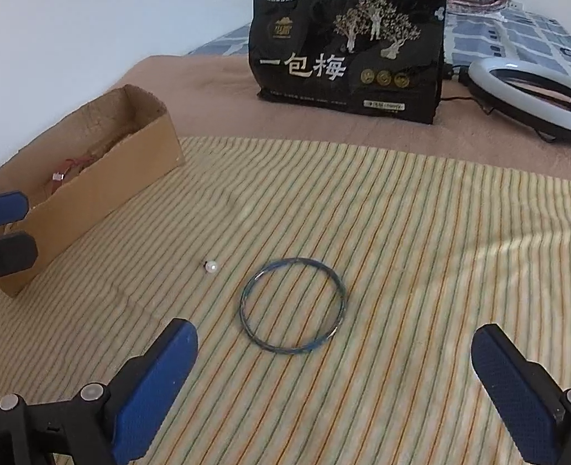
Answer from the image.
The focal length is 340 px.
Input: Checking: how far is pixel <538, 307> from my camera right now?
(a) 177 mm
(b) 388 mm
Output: a
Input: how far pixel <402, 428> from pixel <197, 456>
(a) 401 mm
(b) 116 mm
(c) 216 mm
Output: b
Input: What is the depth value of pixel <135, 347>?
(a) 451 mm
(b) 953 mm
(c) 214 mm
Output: c
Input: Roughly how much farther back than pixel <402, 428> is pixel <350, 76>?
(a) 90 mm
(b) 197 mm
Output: b
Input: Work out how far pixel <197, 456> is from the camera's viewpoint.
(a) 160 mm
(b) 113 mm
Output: a
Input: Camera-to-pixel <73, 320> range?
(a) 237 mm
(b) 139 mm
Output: a
